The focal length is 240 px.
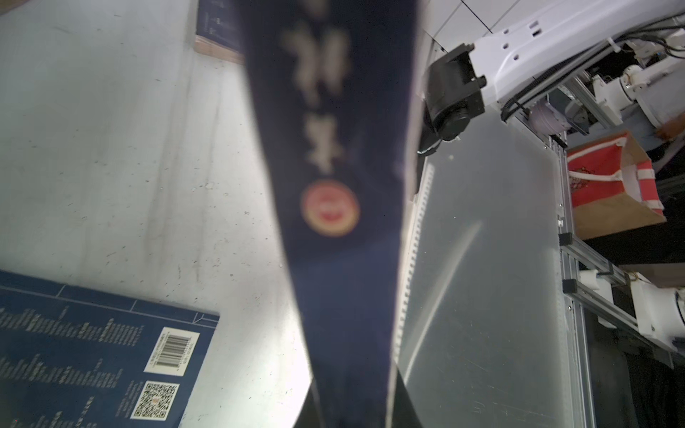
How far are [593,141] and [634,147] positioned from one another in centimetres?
9.7

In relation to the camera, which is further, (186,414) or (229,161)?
(229,161)

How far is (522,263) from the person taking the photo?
0.50 meters

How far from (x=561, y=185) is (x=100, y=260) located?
0.94 m

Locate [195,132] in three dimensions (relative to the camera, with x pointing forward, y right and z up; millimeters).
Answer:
(275, -182, 88)

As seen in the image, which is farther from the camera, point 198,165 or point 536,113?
point 536,113

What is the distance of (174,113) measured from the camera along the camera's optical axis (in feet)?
0.89

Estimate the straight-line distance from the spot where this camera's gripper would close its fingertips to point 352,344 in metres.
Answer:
0.05

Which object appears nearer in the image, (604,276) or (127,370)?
(127,370)

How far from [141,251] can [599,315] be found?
894mm

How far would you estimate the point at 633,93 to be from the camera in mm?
847

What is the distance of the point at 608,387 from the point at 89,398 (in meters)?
0.91

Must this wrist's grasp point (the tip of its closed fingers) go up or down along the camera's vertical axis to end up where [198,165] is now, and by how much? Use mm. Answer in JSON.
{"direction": "up", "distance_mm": 102}

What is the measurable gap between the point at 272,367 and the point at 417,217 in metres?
0.28

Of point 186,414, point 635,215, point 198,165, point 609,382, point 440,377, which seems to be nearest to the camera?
point 186,414

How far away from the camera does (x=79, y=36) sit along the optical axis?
247mm

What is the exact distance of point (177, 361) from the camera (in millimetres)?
214

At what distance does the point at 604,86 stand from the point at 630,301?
2.401 ft

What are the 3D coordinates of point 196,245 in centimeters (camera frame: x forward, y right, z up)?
(24.8, -16.4, -3.0)

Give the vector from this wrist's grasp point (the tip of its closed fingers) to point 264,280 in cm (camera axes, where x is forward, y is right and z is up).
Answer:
(17.5, -10.1, -1.9)

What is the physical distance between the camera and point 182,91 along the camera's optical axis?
0.28 meters

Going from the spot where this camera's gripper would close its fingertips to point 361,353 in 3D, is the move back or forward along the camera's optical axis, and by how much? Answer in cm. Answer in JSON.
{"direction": "back", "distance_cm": 4.5}

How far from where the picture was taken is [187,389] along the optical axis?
0.695ft

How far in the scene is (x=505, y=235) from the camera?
50.0 centimetres

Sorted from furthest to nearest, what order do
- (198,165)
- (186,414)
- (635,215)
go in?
(635,215) > (198,165) > (186,414)

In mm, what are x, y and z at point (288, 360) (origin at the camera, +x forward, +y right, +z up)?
(261, -72, -148)

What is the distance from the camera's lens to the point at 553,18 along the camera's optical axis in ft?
0.86
